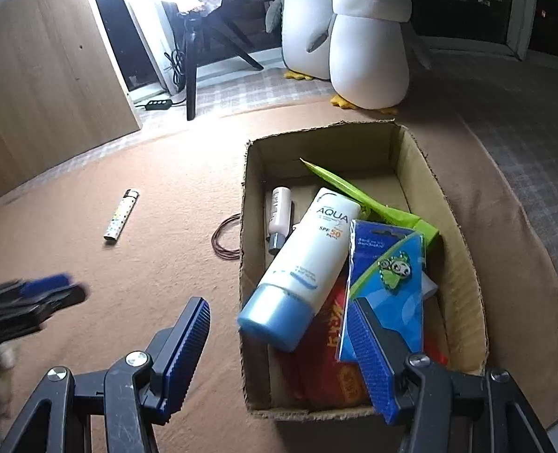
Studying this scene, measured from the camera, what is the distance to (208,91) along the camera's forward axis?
510mm

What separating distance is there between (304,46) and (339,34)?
4.26 inches

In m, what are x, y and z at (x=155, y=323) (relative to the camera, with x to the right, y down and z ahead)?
(-0.125, 0.099, 0.262)

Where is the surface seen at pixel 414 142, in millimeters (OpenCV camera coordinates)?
(132, -82, 251)

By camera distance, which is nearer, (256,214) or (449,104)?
(256,214)

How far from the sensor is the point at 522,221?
24.5 cm

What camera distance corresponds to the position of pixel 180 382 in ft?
0.24

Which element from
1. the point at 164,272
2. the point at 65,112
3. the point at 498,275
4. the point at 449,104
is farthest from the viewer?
the point at 65,112

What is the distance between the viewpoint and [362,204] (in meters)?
0.25

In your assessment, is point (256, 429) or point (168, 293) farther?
point (168, 293)

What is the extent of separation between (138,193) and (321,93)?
0.32 meters

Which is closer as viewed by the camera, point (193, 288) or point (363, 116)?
point (193, 288)

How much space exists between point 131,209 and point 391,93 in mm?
389

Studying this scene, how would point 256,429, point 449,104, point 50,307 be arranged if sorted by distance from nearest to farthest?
point 50,307
point 256,429
point 449,104

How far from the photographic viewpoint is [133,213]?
0.35 meters

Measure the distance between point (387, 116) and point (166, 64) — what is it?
0.43 m

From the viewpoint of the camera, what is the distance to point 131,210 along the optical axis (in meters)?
0.36

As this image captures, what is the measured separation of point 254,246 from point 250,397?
127mm

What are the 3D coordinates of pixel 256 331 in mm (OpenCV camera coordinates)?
(-14, 64, 168)

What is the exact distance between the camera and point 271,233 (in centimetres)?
27.2

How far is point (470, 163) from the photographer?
303mm

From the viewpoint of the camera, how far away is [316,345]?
7.14 inches

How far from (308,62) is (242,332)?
1.411 feet
